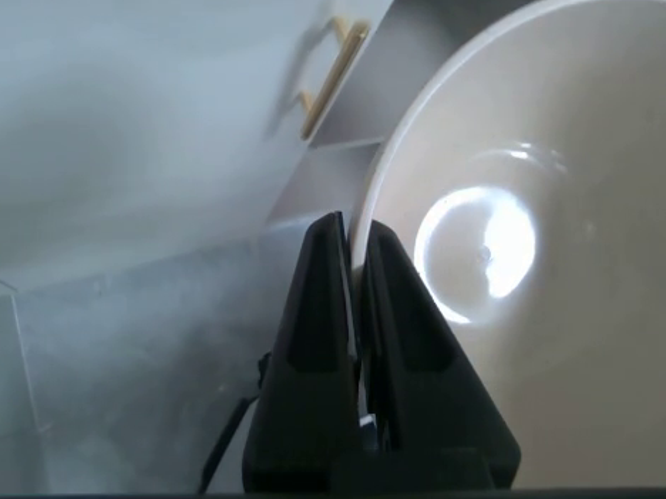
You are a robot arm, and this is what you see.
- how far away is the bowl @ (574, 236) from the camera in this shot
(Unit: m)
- 0.176 meters
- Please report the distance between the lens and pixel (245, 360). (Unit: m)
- 0.899 meters
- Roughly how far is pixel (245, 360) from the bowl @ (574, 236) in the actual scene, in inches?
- 31.6 inches
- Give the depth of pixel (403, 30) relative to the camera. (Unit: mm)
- 700 millimeters
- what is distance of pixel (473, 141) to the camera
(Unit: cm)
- 15.7 centimeters
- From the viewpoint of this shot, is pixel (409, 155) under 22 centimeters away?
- Yep
